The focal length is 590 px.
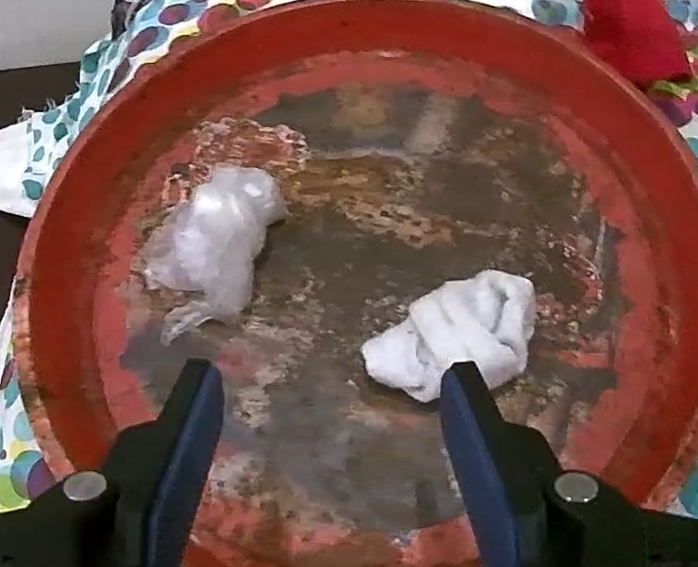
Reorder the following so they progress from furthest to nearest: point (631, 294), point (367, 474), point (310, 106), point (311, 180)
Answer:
1. point (310, 106)
2. point (311, 180)
3. point (631, 294)
4. point (367, 474)

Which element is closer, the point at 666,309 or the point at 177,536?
the point at 177,536

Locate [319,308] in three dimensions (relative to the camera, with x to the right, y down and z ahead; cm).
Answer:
(-1.3, 1.2, 26.6)

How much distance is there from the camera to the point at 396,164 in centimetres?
30.1

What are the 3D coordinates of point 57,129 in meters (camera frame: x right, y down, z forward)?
(-0.291, -0.147, 0.516)

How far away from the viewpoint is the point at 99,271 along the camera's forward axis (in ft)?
0.923

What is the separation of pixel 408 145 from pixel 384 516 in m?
0.188

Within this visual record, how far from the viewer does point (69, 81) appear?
0.569 meters

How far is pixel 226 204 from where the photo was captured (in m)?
0.249

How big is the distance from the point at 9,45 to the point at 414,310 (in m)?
0.621

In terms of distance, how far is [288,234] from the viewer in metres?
0.285

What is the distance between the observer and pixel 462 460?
102 millimetres

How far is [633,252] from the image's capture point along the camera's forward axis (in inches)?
10.43

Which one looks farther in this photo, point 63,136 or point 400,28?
point 63,136

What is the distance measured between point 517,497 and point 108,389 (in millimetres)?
220

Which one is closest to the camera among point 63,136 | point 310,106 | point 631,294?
point 631,294

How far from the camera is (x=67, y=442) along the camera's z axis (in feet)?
0.687

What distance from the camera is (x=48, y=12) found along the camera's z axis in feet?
1.727

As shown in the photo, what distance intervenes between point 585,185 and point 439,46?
0.123 metres

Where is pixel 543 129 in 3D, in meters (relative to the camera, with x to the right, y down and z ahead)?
(0.109, -0.083, 0.304)

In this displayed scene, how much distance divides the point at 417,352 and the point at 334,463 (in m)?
0.059

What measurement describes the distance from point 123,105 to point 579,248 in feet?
0.814
